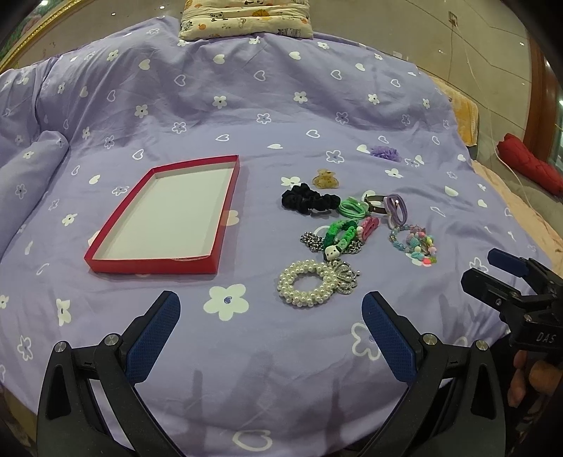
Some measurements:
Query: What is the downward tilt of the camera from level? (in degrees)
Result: 41°
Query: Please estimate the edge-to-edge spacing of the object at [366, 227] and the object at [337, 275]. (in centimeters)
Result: 5.0 cm
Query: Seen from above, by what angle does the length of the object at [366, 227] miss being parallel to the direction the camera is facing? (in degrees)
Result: 38°
